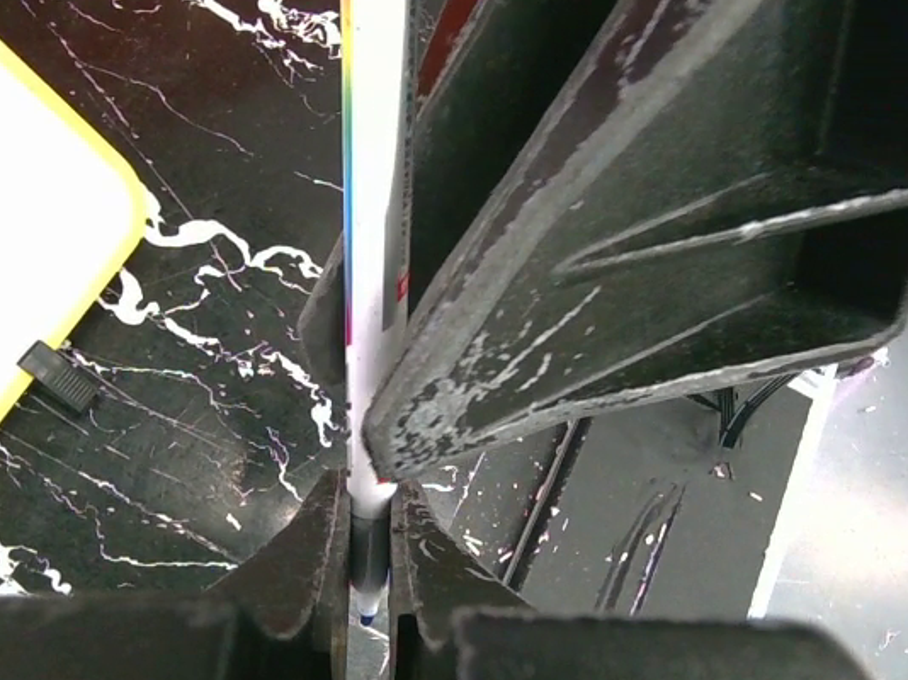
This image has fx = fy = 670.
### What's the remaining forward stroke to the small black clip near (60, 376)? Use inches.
approximately 3.6 inches

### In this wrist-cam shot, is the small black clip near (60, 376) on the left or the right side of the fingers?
left

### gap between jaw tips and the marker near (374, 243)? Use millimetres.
approximately 66 millimetres

